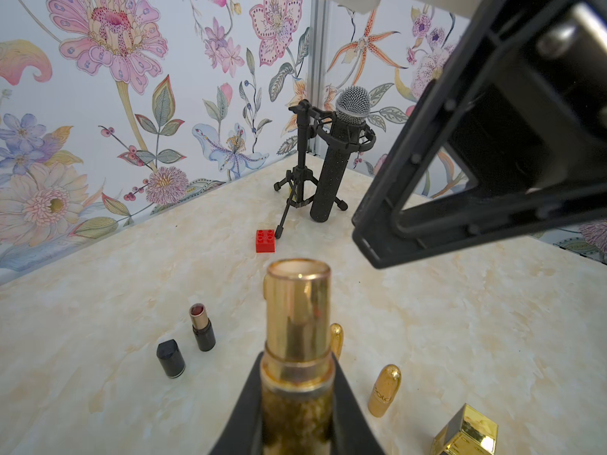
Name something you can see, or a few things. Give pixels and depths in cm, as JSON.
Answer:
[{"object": "open dark-red lipstick", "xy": [203, 328], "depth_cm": 28.7}, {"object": "black cap", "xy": [170, 358], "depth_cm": 26.4}, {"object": "red brick", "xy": [266, 241], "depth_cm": 43.5}]

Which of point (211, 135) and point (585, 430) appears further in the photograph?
point (211, 135)

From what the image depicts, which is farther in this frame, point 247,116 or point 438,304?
point 247,116

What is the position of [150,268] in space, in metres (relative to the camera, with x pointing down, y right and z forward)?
(0.060, -0.242, 0.399)

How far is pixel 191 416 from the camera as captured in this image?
25.6cm

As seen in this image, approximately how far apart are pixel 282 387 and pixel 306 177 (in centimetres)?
44.9

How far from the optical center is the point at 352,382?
0.290 metres

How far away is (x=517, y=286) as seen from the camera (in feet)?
1.346

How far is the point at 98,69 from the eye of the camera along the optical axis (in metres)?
0.379

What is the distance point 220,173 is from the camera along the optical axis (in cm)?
63.0

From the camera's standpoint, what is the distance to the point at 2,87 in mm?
314

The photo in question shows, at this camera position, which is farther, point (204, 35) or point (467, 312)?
point (204, 35)

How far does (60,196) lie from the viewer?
1.328 feet

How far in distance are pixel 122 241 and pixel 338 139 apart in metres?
0.404

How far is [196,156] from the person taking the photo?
22.11 inches

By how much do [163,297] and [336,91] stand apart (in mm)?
658

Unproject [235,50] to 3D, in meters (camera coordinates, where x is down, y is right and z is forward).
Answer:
(-0.355, -0.147, 0.534)

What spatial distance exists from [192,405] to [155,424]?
0.035 meters
